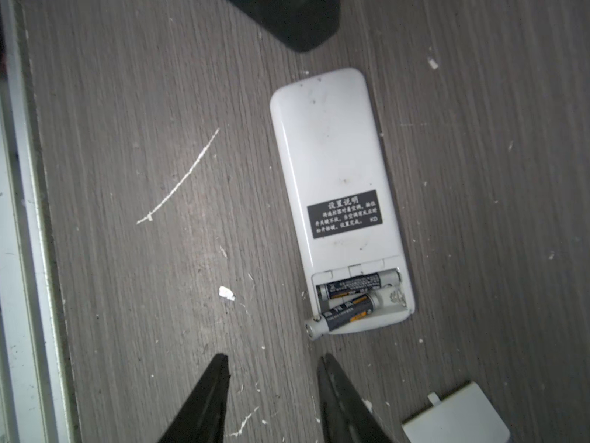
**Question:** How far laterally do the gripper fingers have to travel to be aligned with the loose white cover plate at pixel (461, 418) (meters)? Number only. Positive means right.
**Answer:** 0.106

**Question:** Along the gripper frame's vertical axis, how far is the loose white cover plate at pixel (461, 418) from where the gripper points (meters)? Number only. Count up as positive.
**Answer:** -0.066

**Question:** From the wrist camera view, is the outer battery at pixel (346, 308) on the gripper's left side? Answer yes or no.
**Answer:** No.

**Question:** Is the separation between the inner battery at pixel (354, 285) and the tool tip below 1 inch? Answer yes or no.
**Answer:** No.

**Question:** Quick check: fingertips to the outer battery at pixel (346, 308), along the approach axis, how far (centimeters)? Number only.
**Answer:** 3.5

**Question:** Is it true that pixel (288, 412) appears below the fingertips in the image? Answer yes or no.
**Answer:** Yes.

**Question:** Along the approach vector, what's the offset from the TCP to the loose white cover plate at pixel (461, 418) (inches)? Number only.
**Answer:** 0.6

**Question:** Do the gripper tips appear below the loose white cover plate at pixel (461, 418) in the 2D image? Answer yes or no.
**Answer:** No.

